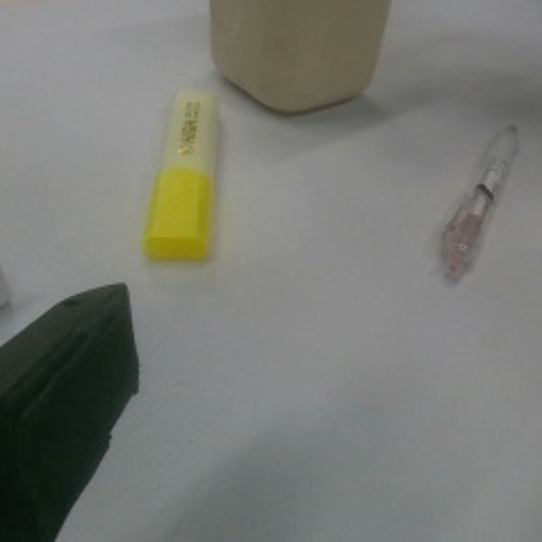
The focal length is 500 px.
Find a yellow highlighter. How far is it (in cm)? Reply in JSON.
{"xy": [178, 219], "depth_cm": 18.8}
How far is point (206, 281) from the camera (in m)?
0.186
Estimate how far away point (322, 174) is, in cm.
24.5
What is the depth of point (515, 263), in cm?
21.8
